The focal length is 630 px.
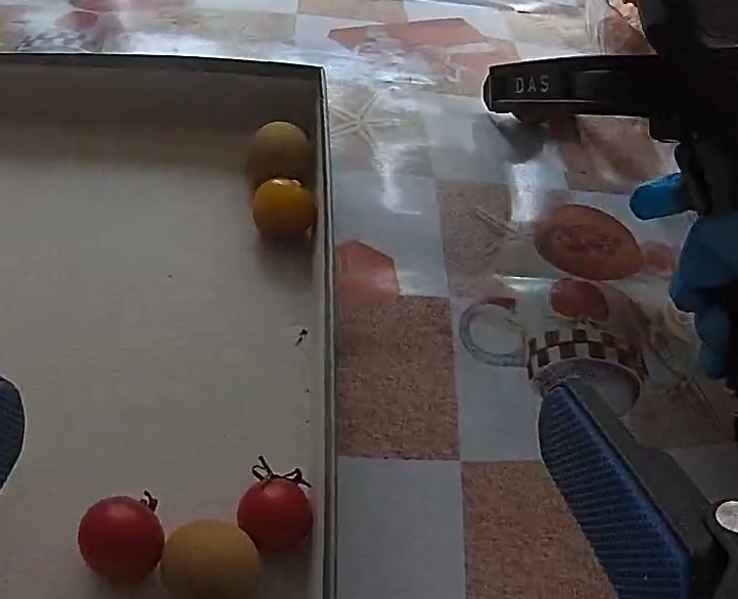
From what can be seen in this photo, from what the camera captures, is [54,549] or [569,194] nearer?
[54,549]

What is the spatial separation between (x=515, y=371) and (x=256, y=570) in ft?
0.39

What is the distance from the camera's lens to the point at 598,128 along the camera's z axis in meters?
0.32

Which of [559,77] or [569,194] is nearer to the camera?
[559,77]

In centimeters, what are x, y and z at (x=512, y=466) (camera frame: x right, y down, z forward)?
(4.8, 5.6, 20.2)

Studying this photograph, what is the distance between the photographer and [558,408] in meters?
0.11

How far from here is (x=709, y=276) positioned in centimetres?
19.6

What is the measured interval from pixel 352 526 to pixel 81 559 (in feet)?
0.26

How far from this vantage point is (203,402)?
0.20m

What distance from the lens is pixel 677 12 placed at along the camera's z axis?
0.526ft

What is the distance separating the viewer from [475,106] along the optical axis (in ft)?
1.02

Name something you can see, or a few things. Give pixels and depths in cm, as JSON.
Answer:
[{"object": "tray", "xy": [109, 259], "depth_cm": 21.9}]

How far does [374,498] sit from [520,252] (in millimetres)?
120

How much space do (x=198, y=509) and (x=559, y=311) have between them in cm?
15.1

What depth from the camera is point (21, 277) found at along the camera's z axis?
206 mm

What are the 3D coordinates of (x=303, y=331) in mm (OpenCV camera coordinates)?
(-22, 11, 217)

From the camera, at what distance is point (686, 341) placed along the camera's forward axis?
242 millimetres

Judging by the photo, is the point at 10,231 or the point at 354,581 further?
the point at 10,231
